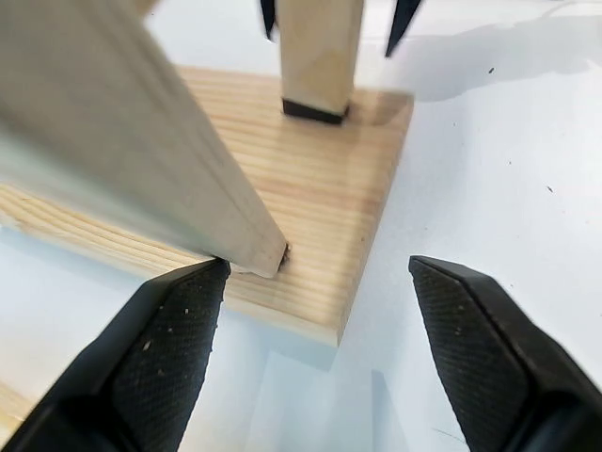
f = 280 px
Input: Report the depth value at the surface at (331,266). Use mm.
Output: 123 mm from the camera.
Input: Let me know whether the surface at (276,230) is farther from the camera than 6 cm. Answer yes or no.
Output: Yes
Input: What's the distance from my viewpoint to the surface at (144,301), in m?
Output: Roughly 0.064 m from the viewpoint.
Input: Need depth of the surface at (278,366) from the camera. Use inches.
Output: 5.1 in or so.
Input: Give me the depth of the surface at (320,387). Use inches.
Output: Around 4.9 in.
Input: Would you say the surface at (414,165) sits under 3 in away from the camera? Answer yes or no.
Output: No
